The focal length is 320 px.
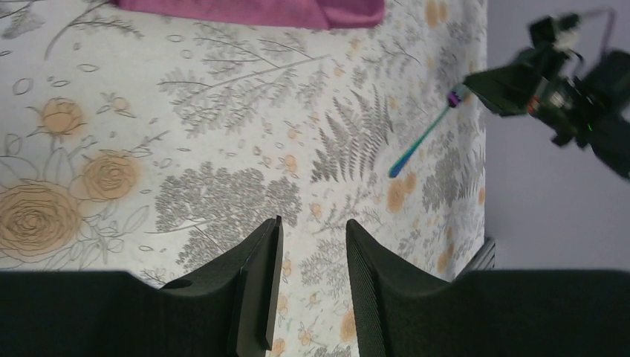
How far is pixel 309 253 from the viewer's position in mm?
317

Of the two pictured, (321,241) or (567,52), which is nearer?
(321,241)

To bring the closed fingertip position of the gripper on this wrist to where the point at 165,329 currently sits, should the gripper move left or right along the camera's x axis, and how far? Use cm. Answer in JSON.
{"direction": "left", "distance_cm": 1.9}

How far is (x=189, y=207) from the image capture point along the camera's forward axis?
0.737 feet

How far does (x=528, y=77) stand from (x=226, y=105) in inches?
16.32

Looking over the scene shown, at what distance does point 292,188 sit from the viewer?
292mm

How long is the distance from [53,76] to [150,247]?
0.110m

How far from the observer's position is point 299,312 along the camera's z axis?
1.037 feet

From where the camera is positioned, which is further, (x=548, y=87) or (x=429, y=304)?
(x=548, y=87)

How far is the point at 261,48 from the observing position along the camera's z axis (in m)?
0.254

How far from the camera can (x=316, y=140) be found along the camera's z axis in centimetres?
31.0

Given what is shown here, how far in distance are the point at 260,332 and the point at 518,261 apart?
2.852 feet

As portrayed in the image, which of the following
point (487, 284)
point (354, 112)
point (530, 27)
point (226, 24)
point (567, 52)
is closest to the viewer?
point (487, 284)

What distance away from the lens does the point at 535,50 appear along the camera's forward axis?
1.423ft

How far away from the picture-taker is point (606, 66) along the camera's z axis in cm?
42.7

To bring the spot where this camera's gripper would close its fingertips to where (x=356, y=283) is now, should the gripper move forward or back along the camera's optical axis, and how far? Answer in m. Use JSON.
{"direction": "back", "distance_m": 0.041}

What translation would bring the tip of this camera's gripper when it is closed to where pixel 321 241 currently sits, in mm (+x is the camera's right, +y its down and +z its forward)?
(7, 42, 180)

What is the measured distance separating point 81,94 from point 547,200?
83.0 centimetres

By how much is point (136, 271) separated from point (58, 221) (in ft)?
0.175

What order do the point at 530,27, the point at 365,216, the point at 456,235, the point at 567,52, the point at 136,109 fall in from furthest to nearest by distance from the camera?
the point at 456,235
the point at 530,27
the point at 567,52
the point at 365,216
the point at 136,109

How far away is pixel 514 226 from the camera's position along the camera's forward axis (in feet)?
2.501

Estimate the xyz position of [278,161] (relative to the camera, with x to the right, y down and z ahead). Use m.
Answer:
(-0.033, -0.018, 0.279)

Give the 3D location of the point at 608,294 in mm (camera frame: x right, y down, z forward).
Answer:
(30, 12, 32)

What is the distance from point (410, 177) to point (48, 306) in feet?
1.478

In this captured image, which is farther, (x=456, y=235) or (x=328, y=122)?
(x=456, y=235)

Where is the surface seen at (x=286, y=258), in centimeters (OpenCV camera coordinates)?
(-2.8, 7.1, 29.6)

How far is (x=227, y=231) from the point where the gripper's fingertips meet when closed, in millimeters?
122
